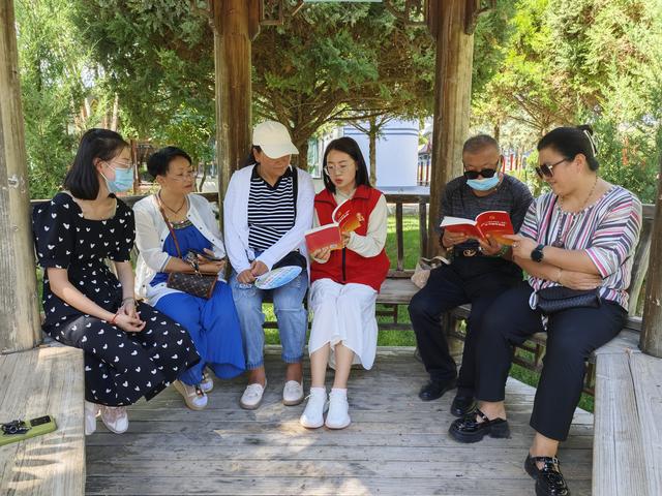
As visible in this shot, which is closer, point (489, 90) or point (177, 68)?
point (177, 68)

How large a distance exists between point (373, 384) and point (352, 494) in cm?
132

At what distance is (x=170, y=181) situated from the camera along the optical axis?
362 cm

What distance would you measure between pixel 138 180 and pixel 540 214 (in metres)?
15.5

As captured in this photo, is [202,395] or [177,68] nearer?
[202,395]

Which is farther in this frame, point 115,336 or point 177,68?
point 177,68

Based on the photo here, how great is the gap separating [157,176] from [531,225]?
2.43 metres

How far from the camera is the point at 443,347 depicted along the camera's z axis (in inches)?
146

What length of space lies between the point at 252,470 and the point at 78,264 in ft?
4.86

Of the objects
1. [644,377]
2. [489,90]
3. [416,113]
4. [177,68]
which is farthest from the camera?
[489,90]

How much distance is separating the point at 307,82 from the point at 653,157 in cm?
498

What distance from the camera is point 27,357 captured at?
268 centimetres

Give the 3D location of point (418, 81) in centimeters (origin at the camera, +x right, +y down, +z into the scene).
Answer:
(148, -282, 916)

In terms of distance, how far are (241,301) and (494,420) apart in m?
1.74

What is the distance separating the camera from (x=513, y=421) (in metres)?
3.38

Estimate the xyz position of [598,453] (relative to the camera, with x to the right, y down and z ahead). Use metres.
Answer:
(1.08, 0.83, 2.20)

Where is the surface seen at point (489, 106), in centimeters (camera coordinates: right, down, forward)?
(520, -463, 1778)

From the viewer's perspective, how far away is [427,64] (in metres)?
8.60

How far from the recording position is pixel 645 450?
214cm

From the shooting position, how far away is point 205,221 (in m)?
3.89

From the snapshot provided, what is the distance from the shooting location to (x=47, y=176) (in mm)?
10852

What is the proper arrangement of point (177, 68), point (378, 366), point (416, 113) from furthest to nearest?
point (416, 113), point (177, 68), point (378, 366)

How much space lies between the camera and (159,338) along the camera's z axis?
9.95 ft
